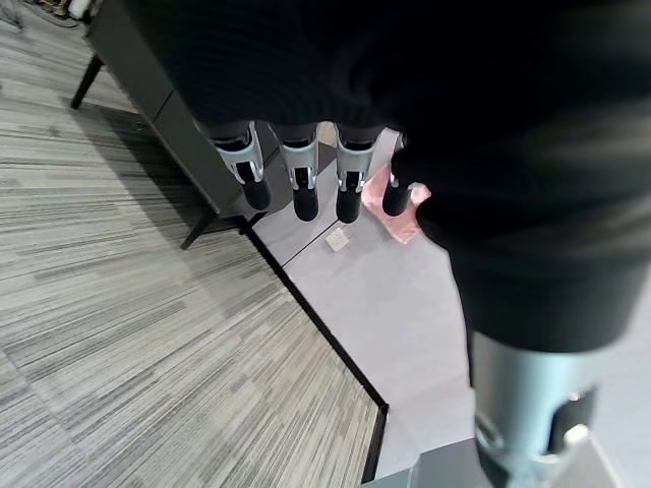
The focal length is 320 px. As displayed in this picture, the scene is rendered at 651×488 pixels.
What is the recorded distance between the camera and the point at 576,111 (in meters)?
0.042

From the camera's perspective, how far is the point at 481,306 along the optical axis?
0.206ft

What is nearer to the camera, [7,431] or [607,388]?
[7,431]

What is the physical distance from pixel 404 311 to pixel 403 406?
41.0 centimetres

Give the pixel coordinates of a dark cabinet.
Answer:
(154, 92)

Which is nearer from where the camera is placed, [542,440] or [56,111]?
[542,440]

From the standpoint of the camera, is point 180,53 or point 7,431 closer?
point 180,53

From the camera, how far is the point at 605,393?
82.9cm

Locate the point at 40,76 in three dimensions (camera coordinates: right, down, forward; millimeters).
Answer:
(-948, -613, 1024)

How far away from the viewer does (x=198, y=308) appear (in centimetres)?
100.2

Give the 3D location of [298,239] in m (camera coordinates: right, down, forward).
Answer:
(-0.146, -0.109, 1.386)

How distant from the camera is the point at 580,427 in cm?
6.6

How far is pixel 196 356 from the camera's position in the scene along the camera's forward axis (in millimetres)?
908

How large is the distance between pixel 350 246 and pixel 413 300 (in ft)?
1.100

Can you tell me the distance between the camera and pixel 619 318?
5.4 centimetres

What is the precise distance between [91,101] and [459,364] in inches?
66.87

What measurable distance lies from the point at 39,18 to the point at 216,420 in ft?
5.156

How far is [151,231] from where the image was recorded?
1024 mm
